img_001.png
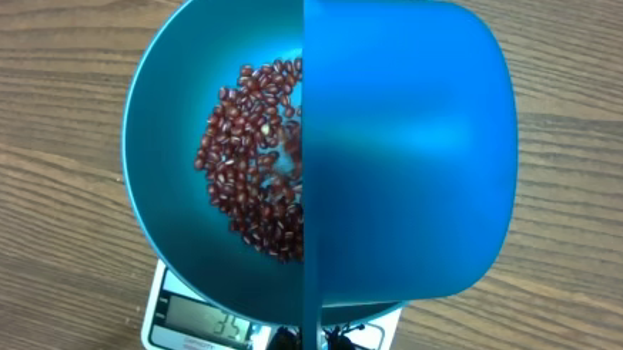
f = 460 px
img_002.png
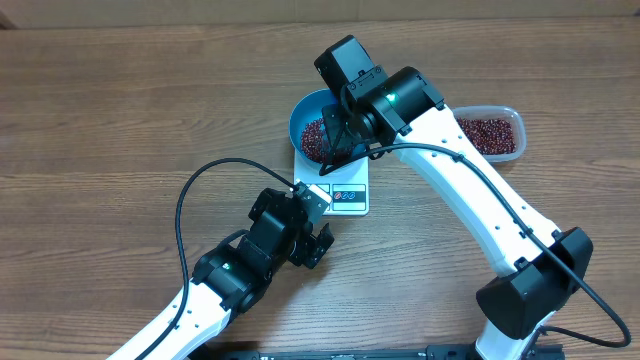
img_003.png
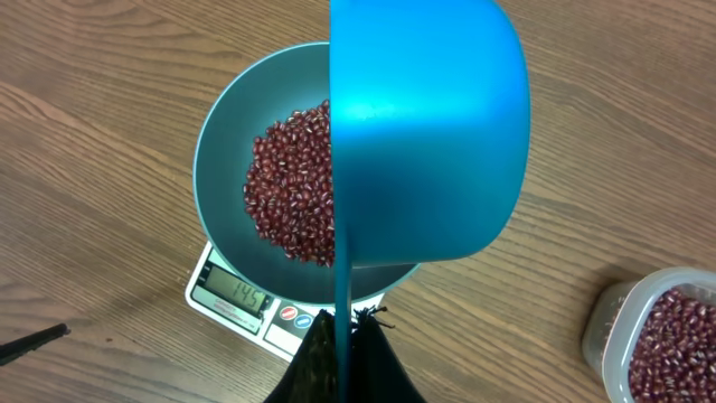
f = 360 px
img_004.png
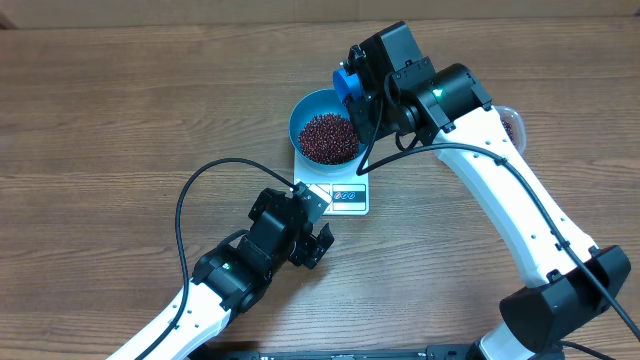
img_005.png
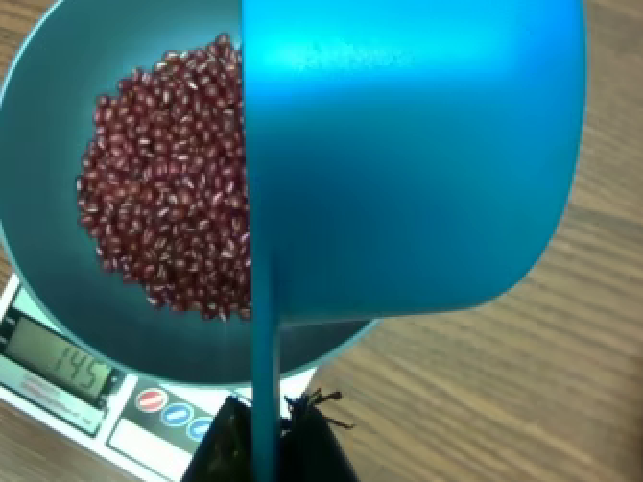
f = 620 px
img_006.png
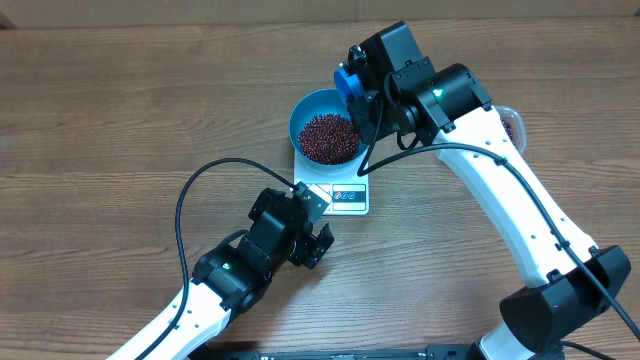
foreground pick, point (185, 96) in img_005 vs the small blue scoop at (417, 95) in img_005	small blue scoop at (417, 95) in img_005
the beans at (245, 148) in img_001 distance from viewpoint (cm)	25.5
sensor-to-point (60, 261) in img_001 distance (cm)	31.0
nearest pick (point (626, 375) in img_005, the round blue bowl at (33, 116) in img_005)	round blue bowl at (33, 116) in img_005
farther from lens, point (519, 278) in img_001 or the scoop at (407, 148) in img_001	point (519, 278) in img_001
